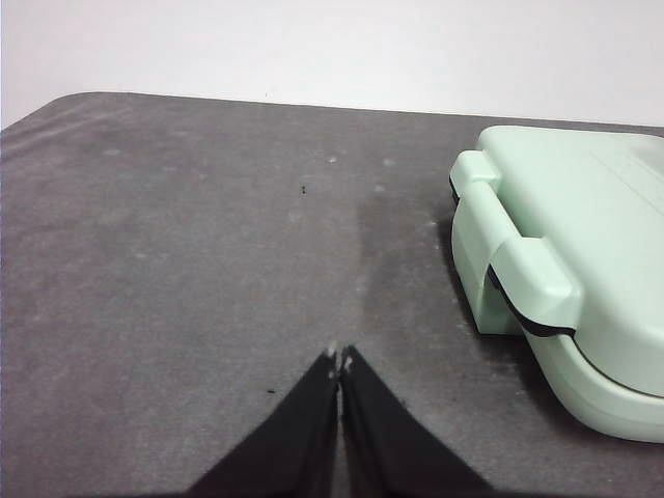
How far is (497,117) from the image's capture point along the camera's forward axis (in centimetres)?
69.1

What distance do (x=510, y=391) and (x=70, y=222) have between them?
34.8 centimetres

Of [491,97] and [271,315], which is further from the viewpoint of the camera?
[491,97]

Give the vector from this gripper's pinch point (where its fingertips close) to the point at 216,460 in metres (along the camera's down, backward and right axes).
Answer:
(0.069, -0.098, -0.059)

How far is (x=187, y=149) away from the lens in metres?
0.521

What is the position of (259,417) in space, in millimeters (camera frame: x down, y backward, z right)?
(86, -242, -41)

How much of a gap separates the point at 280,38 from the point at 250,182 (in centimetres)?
27.7

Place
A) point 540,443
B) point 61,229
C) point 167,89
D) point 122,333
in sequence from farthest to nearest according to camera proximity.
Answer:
point 167,89 → point 61,229 → point 122,333 → point 540,443

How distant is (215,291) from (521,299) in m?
0.196

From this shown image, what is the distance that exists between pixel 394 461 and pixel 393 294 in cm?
26.0

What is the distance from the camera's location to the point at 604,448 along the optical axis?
0.784 feet

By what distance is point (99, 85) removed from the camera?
0.657 metres

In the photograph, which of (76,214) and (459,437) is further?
(76,214)

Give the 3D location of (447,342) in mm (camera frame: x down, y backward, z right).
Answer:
(58, -295, 67)

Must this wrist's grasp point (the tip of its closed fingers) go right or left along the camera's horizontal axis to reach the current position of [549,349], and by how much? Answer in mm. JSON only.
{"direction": "right", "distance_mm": 103}

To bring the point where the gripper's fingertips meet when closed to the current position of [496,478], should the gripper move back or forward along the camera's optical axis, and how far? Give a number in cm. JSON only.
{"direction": "forward", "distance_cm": 9.9}

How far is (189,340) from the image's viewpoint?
11.09 inches

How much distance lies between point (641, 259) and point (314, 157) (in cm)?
36.3

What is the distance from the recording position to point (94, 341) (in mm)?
276

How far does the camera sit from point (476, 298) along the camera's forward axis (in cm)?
29.5

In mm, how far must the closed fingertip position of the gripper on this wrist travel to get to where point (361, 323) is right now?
183

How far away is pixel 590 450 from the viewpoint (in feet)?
0.778

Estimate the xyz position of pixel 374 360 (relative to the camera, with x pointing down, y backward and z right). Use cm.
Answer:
(6.6, -27.8, 2.0)

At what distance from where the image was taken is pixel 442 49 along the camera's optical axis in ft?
2.139

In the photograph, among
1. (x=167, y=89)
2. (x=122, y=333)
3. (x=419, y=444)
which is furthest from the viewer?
(x=167, y=89)

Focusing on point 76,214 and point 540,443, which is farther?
point 76,214

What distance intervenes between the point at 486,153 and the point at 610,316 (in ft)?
0.600
